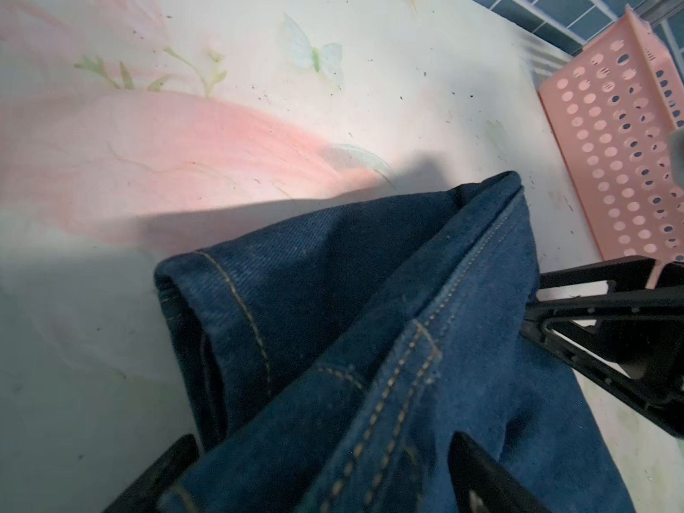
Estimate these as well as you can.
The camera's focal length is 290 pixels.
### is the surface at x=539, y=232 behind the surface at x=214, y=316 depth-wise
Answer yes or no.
yes

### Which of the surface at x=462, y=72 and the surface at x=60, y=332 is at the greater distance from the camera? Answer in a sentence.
The surface at x=462, y=72 is the more distant one.

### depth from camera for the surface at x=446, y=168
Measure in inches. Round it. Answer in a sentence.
The surface at x=446, y=168 sits about 9 inches away.

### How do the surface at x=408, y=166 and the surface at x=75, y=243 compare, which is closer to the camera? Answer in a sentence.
The surface at x=75, y=243 is closer.

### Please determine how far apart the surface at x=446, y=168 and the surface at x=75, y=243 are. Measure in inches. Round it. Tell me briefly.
approx 9 inches

